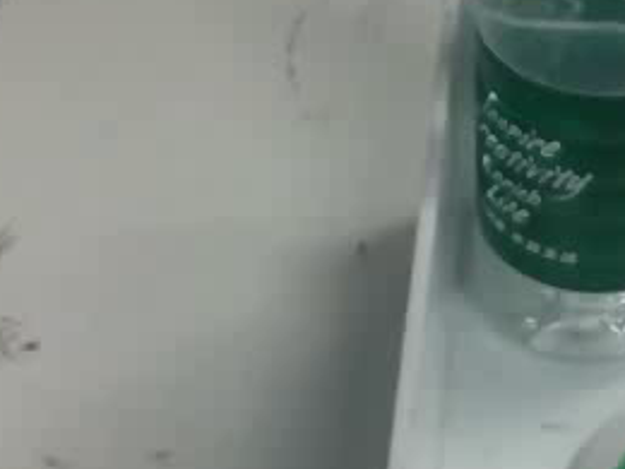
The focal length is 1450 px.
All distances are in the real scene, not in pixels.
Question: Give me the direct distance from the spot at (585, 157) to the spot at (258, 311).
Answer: 0.119 m

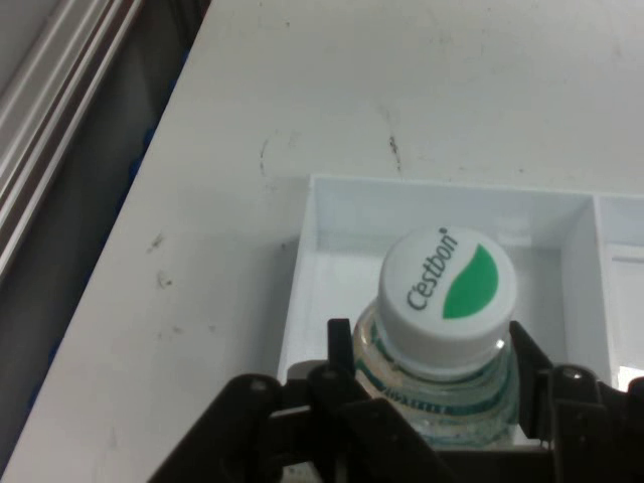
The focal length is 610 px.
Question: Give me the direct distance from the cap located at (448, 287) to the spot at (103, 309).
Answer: 0.389 m

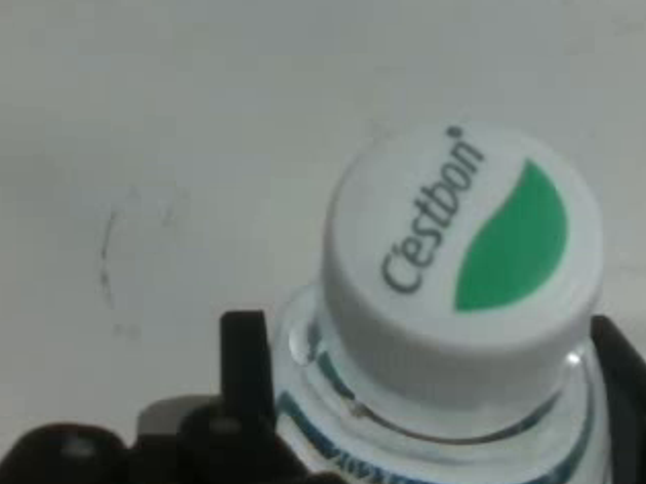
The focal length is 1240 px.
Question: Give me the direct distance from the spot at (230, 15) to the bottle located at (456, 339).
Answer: 0.412 m

